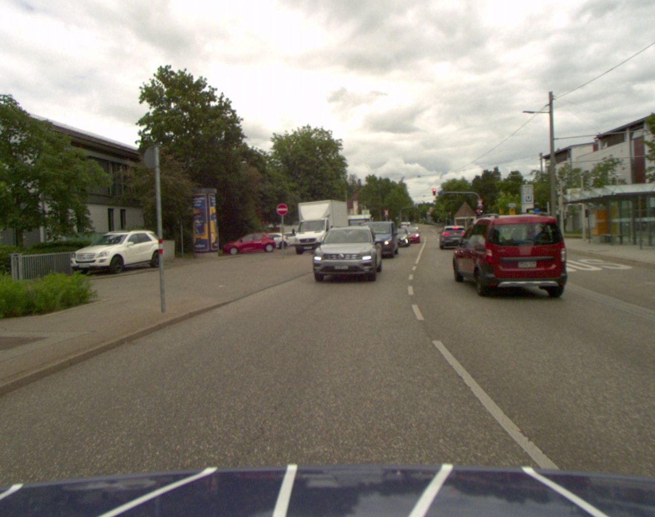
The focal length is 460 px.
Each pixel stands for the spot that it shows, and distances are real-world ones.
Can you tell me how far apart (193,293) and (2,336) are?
5.21 meters

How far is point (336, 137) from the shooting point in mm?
68299

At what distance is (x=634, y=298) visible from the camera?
1026cm

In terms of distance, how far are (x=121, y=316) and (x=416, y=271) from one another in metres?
10.5

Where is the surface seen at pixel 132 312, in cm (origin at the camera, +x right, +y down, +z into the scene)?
(-408, 112, 927)

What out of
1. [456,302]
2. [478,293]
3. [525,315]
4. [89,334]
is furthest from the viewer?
[478,293]

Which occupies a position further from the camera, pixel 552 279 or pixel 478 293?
pixel 478 293

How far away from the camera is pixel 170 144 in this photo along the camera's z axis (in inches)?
1109

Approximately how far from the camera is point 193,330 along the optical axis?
7.64 metres

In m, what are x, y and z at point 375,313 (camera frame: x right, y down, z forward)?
(0.87, 1.04, 8.95)

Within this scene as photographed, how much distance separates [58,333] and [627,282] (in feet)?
42.7

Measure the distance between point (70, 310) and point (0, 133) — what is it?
13.2m

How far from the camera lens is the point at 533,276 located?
8.90m

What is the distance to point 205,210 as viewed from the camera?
26745 millimetres

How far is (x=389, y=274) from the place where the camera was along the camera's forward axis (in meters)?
15.7

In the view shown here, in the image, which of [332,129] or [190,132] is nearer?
[190,132]

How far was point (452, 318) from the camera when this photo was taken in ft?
27.3

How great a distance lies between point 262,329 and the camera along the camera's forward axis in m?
7.70

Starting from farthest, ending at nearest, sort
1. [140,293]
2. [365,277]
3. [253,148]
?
[253,148]
[365,277]
[140,293]

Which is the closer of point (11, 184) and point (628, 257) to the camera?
point (628, 257)

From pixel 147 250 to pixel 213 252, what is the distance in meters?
7.15

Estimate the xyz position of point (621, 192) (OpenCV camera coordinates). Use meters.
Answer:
(12.01, -2.78, 19.82)

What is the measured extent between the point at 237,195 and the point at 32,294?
26435 millimetres
